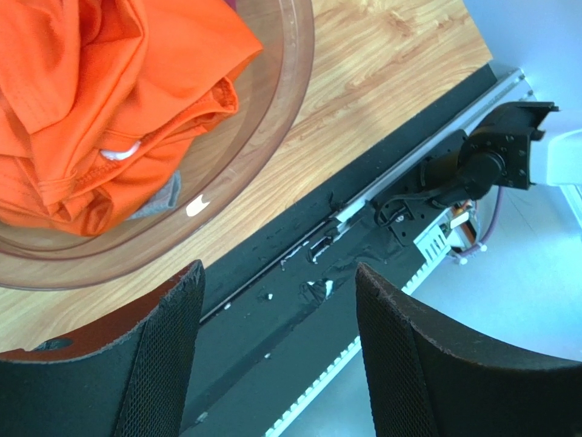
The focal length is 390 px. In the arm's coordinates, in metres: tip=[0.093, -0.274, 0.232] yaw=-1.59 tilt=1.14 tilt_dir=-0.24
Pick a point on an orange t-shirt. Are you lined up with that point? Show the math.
Orange t-shirt: at (37, 82)
Where the gripper would land if lowered vertically: (167, 291)
Error right in the picture: about -0.106 m
Error up in the picture: about 0.118 m
Picture right, in the arm's axes = (cos(yaw), sin(yaw)) = (cos(-1.59), sin(-1.59)) = (-0.019, -1.000)
Picture up, in the arm's axes = (-sin(yaw), cos(yaw)) = (1.000, -0.019)
Move = error right * picture right + error up * picture up = -0.106 * (-0.019, -1.000) + 0.118 * (1.000, -0.019) = (0.120, 0.104) m
Target = tip + move = (0.093, -0.274) + (0.120, 0.104) = (0.213, -0.170) m
Distance to move = sqrt(0.120^2 + 0.104^2) = 0.159 m
Lined up (within 0.02 m)? 0.159 >= 0.02, so no
